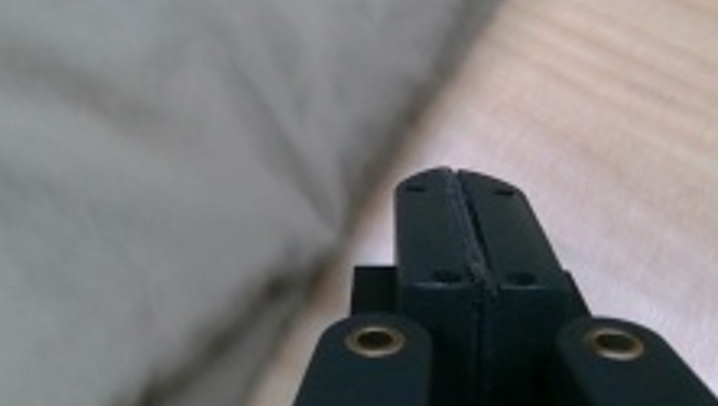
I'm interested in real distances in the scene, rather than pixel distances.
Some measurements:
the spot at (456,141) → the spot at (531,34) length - 32 millimeters.
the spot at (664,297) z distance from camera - 119 millimeters.
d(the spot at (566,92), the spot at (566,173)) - 18 millimeters.
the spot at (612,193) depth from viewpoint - 129 millimeters.
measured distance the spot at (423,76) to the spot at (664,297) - 58 millimeters.
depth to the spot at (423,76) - 129 millimeters.
